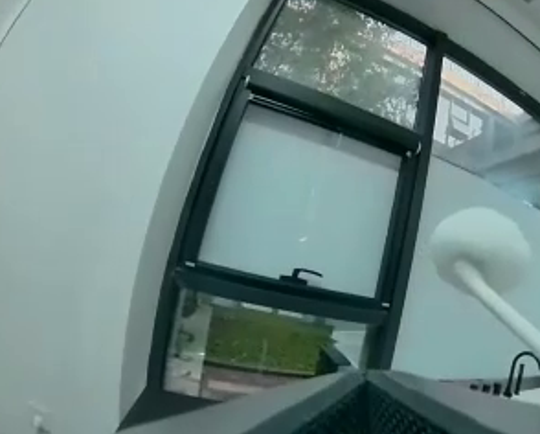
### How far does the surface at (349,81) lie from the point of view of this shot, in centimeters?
152.4 centimeters

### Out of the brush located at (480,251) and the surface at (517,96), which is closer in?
the brush located at (480,251)

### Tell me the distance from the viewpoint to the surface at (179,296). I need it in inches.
50.7 inches

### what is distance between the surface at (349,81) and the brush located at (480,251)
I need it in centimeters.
155.7 centimeters

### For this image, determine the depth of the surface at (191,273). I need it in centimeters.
122.0 centimeters

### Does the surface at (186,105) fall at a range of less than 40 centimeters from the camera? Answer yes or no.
no

